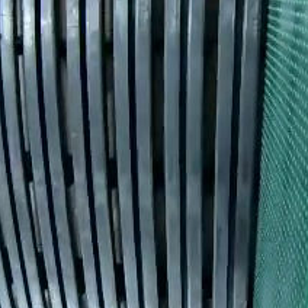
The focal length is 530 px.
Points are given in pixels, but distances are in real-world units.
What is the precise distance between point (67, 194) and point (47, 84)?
38 millimetres

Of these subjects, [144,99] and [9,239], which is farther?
[9,239]

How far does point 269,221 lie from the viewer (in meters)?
0.14

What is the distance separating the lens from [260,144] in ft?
0.51

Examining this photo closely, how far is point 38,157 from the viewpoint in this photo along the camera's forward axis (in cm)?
17.7

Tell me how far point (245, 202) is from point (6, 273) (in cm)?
10.2

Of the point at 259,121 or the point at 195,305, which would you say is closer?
the point at 259,121

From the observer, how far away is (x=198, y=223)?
0.540ft

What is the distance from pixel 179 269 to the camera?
173mm

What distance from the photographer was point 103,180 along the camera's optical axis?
0.17 meters

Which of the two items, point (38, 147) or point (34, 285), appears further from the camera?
point (34, 285)

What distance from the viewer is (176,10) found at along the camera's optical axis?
0.15 metres

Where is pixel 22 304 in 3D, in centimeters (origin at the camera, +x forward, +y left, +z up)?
(20.1, 5.4, -5.8)

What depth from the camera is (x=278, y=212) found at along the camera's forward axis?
5.29 inches

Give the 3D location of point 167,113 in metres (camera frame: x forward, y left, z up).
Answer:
(0.157, -0.004, 0.012)

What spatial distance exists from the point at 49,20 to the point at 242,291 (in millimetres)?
107
